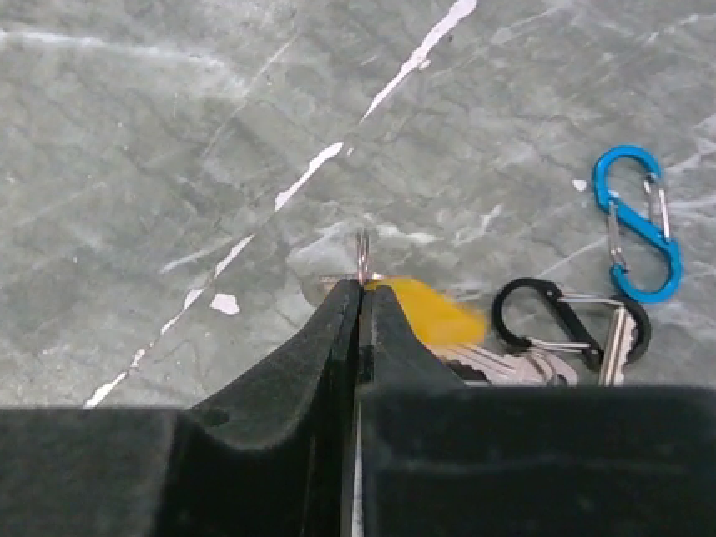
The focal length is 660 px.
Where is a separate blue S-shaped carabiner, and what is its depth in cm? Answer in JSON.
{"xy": [620, 214], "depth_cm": 21.1}
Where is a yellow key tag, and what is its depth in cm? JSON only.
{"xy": [441, 322], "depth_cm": 20.7}
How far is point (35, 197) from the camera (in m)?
0.210
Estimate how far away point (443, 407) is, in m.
0.034
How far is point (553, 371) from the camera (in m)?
0.205
